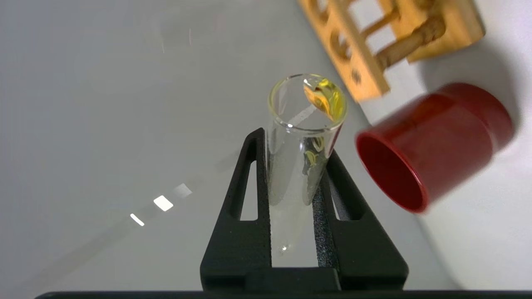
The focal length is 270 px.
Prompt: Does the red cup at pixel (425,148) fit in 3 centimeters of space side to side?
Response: no

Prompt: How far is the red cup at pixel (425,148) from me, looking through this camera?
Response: ~0.188 meters

